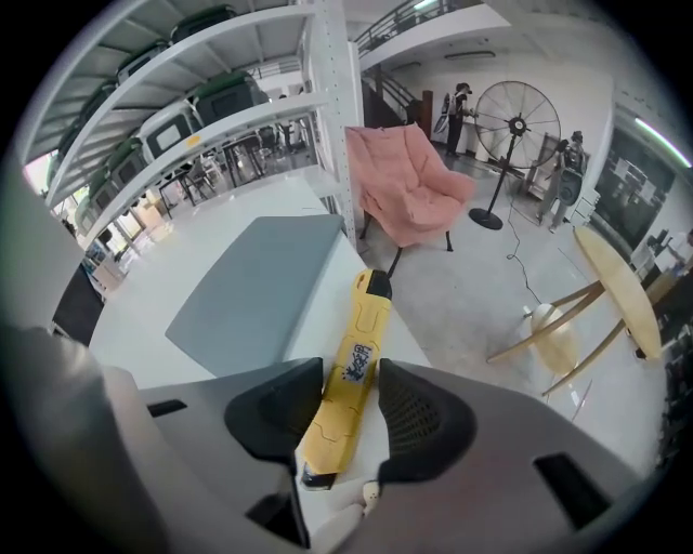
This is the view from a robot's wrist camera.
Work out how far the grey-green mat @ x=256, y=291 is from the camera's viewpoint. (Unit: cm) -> 15.9 centimetres
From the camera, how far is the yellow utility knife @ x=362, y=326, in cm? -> 11.1 centimetres
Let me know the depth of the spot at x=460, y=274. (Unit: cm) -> 117.0 centimetres
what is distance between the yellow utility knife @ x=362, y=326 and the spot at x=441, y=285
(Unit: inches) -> 47.8 inches
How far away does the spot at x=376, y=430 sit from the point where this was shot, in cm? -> 8.9 centimetres
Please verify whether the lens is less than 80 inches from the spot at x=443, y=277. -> yes
